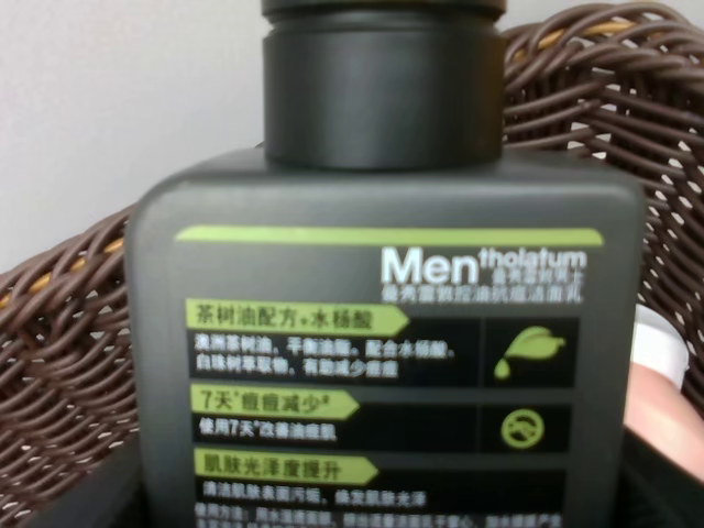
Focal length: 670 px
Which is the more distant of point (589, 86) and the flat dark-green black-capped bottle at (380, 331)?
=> point (589, 86)
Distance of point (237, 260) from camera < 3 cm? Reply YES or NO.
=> NO
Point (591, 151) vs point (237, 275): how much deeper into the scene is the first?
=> 10.5 cm
